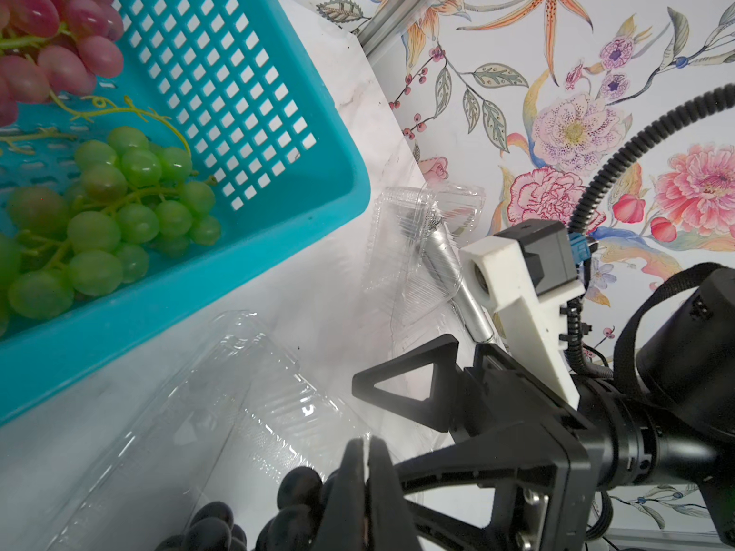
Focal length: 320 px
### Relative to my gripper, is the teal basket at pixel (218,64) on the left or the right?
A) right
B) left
B

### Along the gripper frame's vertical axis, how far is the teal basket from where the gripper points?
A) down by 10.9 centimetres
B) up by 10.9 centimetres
B

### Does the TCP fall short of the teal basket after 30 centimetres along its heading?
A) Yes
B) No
B

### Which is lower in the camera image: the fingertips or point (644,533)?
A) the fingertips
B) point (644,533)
B

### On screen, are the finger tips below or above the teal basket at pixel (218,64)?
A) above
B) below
B

